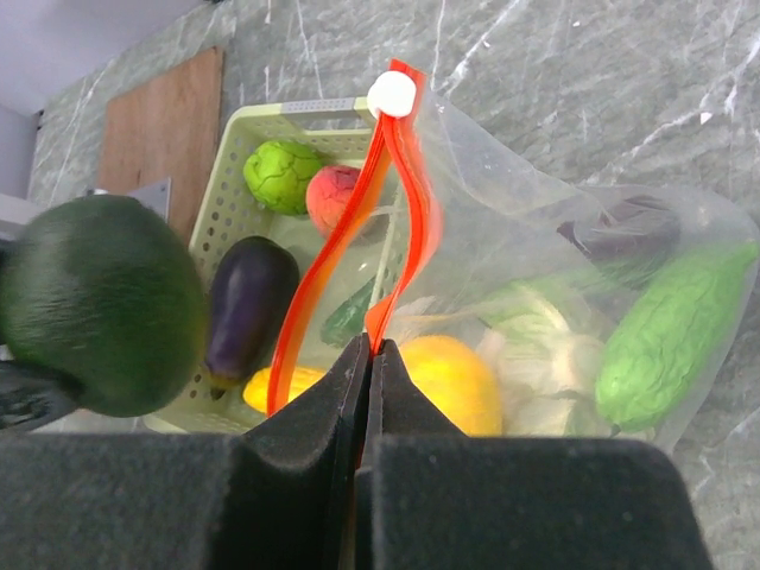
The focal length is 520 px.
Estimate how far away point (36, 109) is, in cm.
90.3
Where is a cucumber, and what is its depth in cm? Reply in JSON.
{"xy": [671, 331], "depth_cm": 24.9}
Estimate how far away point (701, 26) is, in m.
0.371
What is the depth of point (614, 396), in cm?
25.2
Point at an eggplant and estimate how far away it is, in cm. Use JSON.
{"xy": [255, 282], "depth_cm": 44.6}
